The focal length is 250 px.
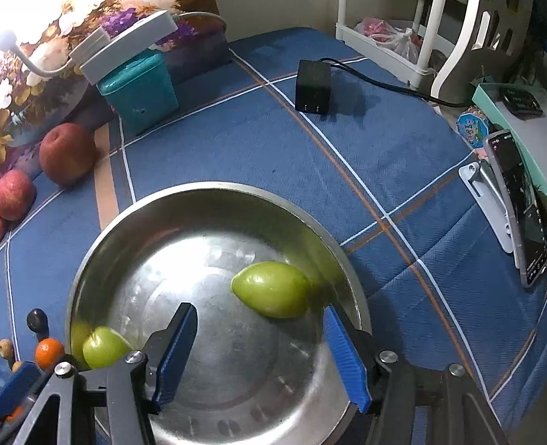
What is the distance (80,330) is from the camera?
15.1cm

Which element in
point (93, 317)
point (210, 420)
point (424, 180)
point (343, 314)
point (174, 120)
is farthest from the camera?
point (174, 120)

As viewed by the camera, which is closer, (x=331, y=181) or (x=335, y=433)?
(x=335, y=433)

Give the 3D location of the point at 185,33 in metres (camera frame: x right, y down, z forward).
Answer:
(-0.116, -0.267, 0.265)

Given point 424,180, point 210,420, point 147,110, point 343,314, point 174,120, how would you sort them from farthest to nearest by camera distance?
point 174,120, point 147,110, point 424,180, point 210,420, point 343,314

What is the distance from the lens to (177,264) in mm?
198

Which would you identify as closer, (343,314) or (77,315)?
(343,314)

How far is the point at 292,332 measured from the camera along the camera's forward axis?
17.2 cm

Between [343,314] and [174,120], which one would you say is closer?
[343,314]

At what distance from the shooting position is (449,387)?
0.052m

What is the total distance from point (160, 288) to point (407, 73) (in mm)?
477

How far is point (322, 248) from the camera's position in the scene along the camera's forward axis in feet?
0.559

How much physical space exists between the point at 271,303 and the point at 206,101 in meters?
0.260

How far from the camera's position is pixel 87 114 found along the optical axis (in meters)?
0.269

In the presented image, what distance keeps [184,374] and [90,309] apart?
9.9cm

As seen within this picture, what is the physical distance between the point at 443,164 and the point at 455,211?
0.200 ft

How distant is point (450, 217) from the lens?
20.8 cm

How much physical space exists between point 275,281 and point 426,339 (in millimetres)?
136

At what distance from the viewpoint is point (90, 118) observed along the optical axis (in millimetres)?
275

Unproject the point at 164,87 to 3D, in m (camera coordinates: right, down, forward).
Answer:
(-0.125, -0.162, 0.247)

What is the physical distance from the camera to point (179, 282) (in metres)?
0.192

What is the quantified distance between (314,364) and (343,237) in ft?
0.337

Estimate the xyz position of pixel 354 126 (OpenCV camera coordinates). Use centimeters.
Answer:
(9.1, -10.8, 25.9)
